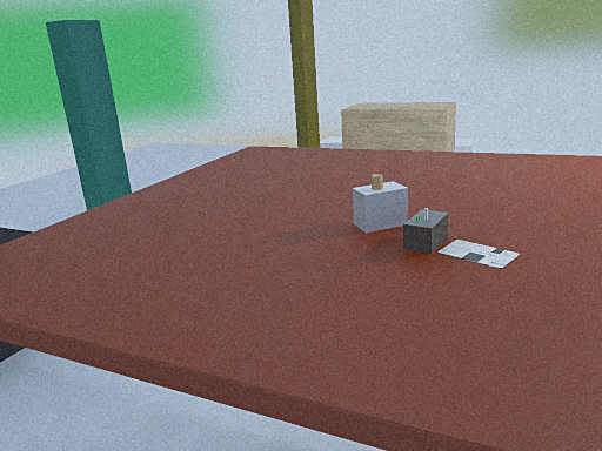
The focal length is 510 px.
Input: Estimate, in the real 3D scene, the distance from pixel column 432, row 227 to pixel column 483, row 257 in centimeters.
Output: 7.4
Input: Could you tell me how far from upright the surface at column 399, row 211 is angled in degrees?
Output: 0
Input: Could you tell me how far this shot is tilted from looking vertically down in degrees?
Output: 70
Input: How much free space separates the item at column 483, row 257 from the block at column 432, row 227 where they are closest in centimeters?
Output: 0.6
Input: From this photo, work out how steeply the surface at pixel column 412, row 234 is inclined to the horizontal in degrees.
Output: 90
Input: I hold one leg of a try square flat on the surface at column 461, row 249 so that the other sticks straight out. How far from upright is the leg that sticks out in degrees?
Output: 0
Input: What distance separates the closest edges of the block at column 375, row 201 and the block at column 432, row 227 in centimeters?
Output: 3.9
